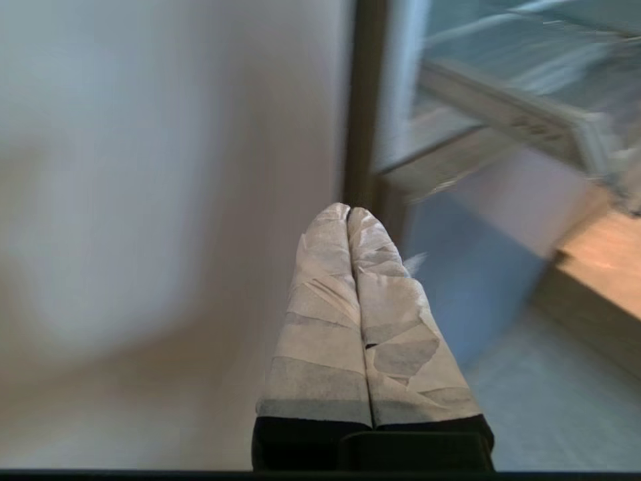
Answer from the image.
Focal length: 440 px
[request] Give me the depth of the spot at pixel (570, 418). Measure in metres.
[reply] 1.078 metres
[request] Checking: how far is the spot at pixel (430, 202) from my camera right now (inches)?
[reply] 18.7 inches
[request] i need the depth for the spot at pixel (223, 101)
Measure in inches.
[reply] 11.6 inches
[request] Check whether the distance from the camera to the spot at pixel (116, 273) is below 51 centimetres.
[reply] yes
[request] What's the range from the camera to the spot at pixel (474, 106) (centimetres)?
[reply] 42.3 centimetres
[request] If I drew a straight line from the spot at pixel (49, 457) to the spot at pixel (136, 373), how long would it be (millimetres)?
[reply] 153 millimetres
